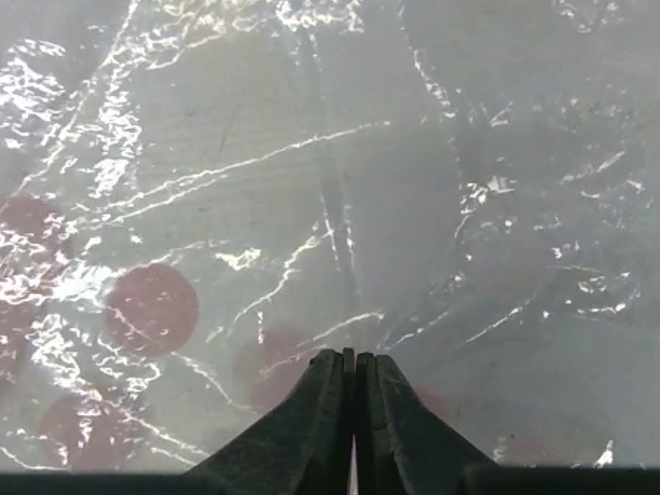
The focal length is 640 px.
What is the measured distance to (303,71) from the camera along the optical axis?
0.173 m

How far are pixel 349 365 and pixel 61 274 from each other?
9.5 centimetres

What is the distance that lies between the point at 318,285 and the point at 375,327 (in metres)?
0.020

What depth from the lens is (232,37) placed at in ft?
0.568

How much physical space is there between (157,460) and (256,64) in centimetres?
11.5

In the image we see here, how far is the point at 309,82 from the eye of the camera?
17.3 centimetres

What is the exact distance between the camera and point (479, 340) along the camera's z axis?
0.583ft

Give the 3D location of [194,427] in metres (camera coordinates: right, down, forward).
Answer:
(-0.039, 0.052, 0.184)

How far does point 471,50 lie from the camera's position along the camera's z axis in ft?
0.560

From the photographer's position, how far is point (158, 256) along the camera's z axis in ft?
0.589

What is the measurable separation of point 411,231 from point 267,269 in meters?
0.041

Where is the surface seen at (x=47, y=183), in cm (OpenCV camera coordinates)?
(-7.6, -1.7, 17.9)

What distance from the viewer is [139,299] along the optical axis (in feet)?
0.593

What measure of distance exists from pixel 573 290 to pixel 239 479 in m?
0.129

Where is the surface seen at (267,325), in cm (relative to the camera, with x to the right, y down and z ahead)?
(-1.7, 2.2, 18.0)

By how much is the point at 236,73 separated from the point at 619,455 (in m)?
0.153

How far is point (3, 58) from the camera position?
176 mm

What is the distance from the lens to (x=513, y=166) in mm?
173
